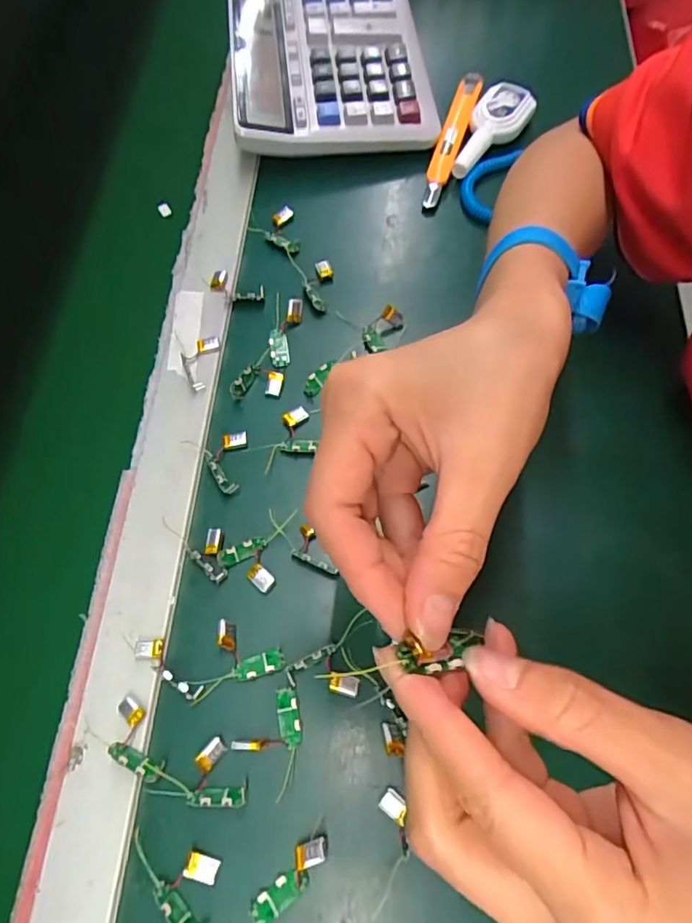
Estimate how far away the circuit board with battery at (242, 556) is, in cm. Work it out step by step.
Edges: (263, 537), (263, 593)
Physical span ≈ 3.2 cm
Span in pixels = 593 − 537 = 56 px
Focal length ≈ 570 px
Distance = focal length × physical span ÷ span in pixels = 570 × 3.2 ÷ 56 = 32.6 cm
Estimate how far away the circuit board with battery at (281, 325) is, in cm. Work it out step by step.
Edges: (291, 299), (278, 370)
Physical span ≈ 4.8 cm
Span in pixels = √((291 − 278)² + (370 − 299)²) = 72 px
Distance = focal length × physical span ÷ span in pixels = 570 × 4.8 ÷ 72 = 38.0 cm
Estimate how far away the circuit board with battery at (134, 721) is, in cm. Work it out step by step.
Edges: (125, 696), (153, 783)
Physical span ≈ 4.6 cm
Span in pixels = √((153 − 125)² + (783 − 696)²) = 91 px
Distance = focal length × physical span ÷ span in pixels = 570 × 4.6 ÷ 91 = 28.8 cm
